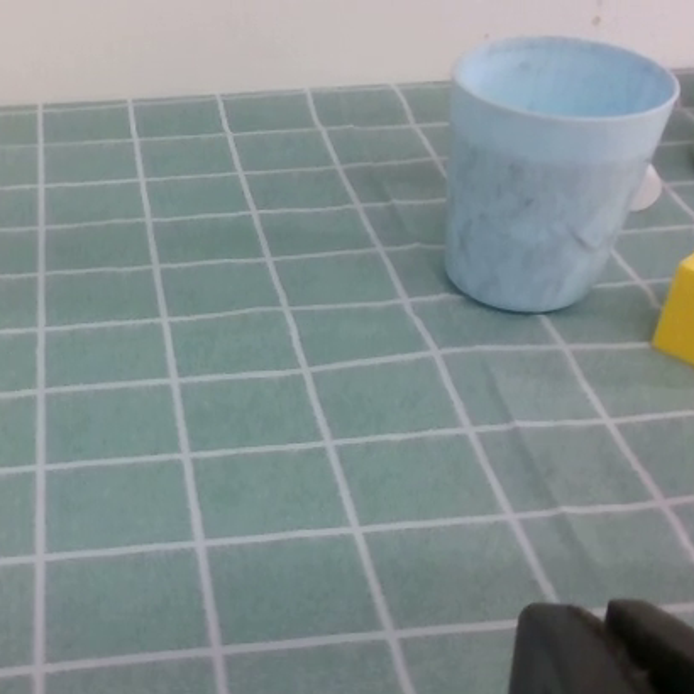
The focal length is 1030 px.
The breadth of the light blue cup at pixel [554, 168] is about 0.071 metres.
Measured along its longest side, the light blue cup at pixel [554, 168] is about 0.106 metres.
